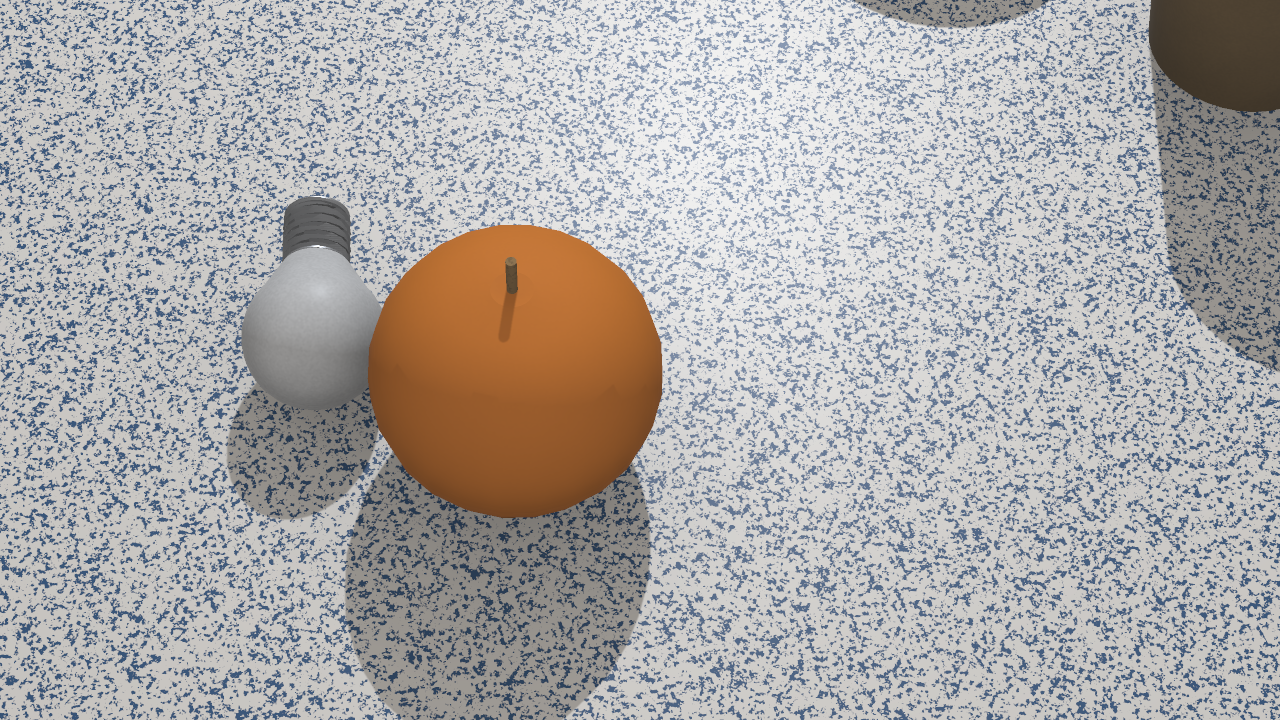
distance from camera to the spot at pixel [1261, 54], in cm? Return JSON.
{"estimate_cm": 63.7}
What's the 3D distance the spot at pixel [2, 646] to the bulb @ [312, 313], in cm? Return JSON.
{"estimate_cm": 10.4}
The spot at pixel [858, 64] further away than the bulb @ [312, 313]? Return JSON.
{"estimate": true}
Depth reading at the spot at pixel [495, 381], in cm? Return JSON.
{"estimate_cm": 53.4}
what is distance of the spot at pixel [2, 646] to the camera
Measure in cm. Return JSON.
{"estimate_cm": 55.9}
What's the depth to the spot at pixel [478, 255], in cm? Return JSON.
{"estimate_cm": 54.9}
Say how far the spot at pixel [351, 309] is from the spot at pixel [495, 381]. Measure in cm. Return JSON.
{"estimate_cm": 5.9}
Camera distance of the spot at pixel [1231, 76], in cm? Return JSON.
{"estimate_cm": 64.7}
